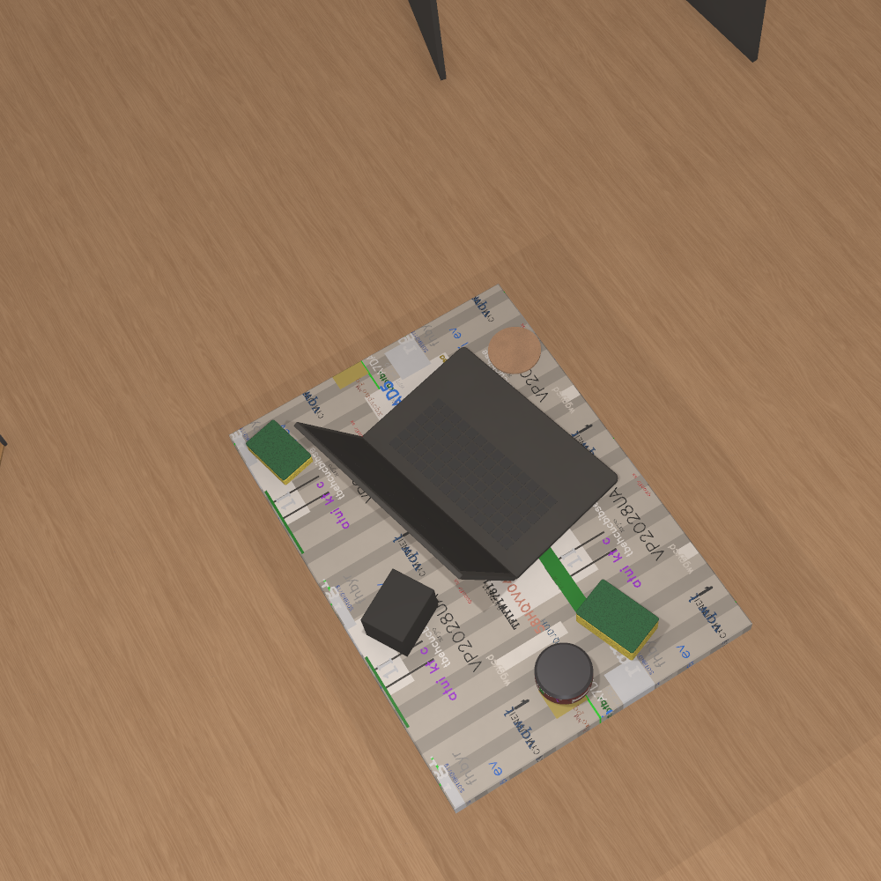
The coaster at column 514, row 350 lies at roughly 2.43 meters from the camera.
The depth of the can at column 563, row 673 is 2.15 meters.
From the viewpoint of this photo, the laptop at column 471, row 470 is 2.33 meters away.
Along the camera's viewing axis, point column 280, row 444 is 2.36 meters out.
Between point column 508, row 355 and point column 650, row 462, the one closer to the camera is point column 508, row 355.
From the viewpoint of this photo, the sponge at column 617, row 619 is 2.17 meters away.
From where the picture was taken, point column 515, row 481 is about 2.31 meters away.
